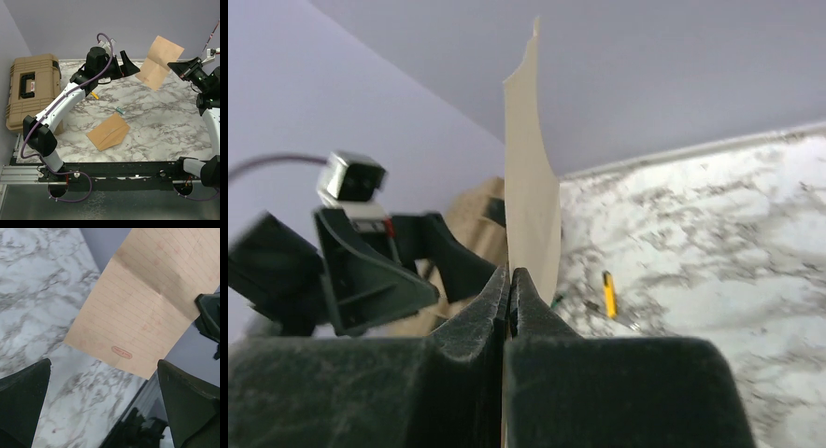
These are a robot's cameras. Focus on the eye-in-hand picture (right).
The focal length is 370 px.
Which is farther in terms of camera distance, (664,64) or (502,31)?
(502,31)

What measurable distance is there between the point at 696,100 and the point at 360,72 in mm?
728

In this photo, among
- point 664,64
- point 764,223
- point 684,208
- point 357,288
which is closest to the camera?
point 357,288

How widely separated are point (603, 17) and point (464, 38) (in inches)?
11.60

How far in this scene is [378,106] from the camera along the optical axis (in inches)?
34.06

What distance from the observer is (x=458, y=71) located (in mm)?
805

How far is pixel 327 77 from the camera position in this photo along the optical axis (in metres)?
0.810

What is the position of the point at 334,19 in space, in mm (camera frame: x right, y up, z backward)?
(-445, 472, -821)

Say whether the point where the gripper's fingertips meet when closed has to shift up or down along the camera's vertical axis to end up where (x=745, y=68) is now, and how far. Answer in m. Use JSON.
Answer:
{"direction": "up", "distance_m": 0.238}

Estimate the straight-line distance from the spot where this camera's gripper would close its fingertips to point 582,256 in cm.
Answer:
63.0

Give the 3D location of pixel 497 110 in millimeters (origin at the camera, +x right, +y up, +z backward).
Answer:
(-78, 282, -887)

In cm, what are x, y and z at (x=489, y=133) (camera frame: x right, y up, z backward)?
(-11.3, 25.9, -101.2)

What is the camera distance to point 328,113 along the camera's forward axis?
81.1cm

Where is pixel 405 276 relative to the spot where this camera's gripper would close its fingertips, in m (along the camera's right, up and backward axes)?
(-0.082, -0.016, -0.109)

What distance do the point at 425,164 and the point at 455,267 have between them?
0.629m

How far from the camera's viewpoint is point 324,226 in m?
0.275

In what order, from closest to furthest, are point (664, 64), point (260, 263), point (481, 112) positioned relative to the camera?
point (260, 263) → point (664, 64) → point (481, 112)

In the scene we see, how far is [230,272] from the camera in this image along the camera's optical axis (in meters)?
0.319

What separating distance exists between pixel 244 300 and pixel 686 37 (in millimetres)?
902

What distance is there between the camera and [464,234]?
744 millimetres

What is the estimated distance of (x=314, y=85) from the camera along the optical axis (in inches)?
31.40

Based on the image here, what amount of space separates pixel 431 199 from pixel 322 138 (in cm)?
27.7

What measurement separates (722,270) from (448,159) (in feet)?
2.297

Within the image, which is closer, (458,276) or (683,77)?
(458,276)

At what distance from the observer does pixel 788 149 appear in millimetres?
521

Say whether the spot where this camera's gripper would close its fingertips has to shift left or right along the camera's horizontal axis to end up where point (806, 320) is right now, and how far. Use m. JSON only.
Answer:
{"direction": "right", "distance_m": 0.307}

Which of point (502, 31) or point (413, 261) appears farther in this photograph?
point (502, 31)
